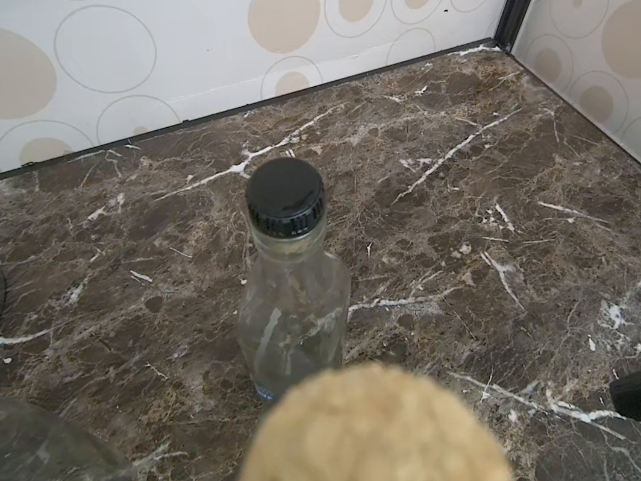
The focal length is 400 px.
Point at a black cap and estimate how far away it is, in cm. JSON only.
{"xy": [284, 192], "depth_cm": 14.5}
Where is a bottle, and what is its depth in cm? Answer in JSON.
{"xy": [296, 300], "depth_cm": 18.0}
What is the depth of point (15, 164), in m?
0.508
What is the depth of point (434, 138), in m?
0.564
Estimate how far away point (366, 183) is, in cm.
50.6
